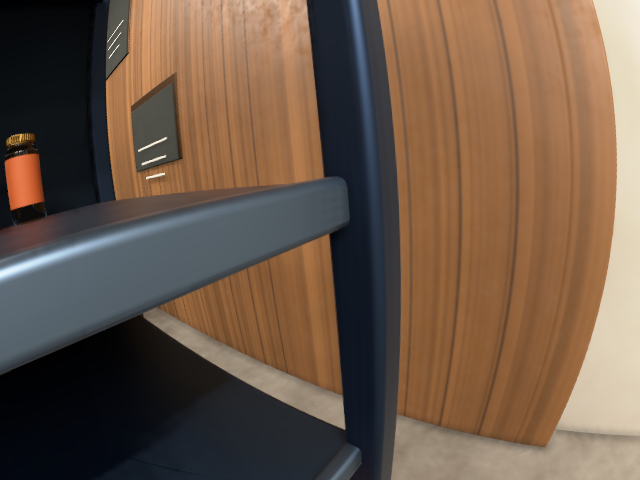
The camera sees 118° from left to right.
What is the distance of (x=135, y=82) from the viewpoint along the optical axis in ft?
5.110

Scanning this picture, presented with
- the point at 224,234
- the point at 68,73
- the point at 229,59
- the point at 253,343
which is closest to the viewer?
the point at 224,234

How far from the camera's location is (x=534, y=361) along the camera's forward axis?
67.0 centimetres

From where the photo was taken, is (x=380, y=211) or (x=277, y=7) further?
(x=277, y=7)

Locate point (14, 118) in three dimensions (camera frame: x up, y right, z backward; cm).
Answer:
(28.8, -72.5, -44.2)

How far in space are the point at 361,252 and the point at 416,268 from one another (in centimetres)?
63.9

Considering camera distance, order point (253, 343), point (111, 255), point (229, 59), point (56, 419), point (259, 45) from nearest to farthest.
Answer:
point (111, 255) → point (56, 419) → point (259, 45) → point (229, 59) → point (253, 343)

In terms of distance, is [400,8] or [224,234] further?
[400,8]

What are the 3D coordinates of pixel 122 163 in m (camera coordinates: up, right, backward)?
(0.555, -1.433, -1.903)

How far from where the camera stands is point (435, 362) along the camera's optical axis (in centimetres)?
86.1

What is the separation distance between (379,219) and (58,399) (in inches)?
23.68

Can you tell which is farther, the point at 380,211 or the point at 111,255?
the point at 380,211

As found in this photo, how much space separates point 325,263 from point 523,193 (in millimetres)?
635

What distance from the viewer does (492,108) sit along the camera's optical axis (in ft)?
1.976

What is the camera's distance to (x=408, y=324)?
88.7 cm

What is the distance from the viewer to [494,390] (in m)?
0.758

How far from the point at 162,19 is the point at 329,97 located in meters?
1.751

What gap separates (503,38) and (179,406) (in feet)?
3.183

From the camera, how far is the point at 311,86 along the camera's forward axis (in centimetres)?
87.0

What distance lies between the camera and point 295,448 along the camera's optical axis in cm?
31.7

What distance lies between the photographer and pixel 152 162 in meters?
1.559

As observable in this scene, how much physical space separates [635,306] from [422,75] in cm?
87.3

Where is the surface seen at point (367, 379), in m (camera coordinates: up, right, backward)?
(-0.130, 0.044, -0.269)
